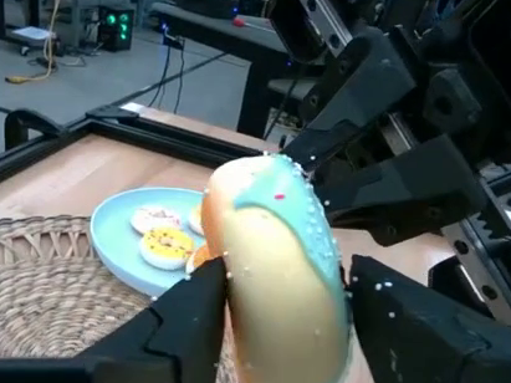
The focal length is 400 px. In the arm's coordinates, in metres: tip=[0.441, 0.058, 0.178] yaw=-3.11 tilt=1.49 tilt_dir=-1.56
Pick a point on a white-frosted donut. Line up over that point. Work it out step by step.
White-frosted donut: at (153, 216)
Where the gripper would land: (284, 267)
Offset right in the picture ~ -0.073 m
Offset up in the picture ~ 0.260 m
Picture right, in the arm's axes = (cos(yaw), sin(yaw)) = (cos(-3.11), sin(-3.11)) = (-1.000, -0.032)
Picture up, in the arm's axes = (-sin(yaw), cos(yaw)) = (0.032, -1.000)
Move = offset right * picture right + offset up * picture up = -0.073 * (-1.000, -0.032) + 0.260 * (0.032, -1.000) = (0.081, -0.258) m
New position = tip + move = (0.441, 0.058) + (0.081, -0.258) = (0.522, -0.200) m
Length of the move = sqrt(0.081**2 + (-0.258)**2) = 0.270 m
Lined up already (within 0.02 m)? 0.270 >= 0.02, so no
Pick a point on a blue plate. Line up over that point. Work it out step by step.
Blue plate: at (115, 236)
Where the gripper would land: (284, 267)
Offset right in the picture ~ -0.099 m
Offset up in the picture ~ 0.221 m
Picture right, in the arm's axes = (cos(yaw), sin(yaw)) = (cos(-3.11), sin(-3.11)) = (-1.000, -0.032)
Picture up, in the arm's axes = (-sin(yaw), cos(yaw)) = (0.032, -1.000)
Move = offset right * picture right + offset up * picture up = -0.099 * (-1.000, -0.032) + 0.221 * (0.032, -1.000) = (0.106, -0.218) m
New position = tip + move = (0.441, 0.058) + (0.106, -0.218) = (0.547, -0.160) m
Length of the move = sqrt(0.106**2 + (-0.218)**2) = 0.242 m
Lined up already (within 0.02 m)? 0.242 >= 0.02, so no
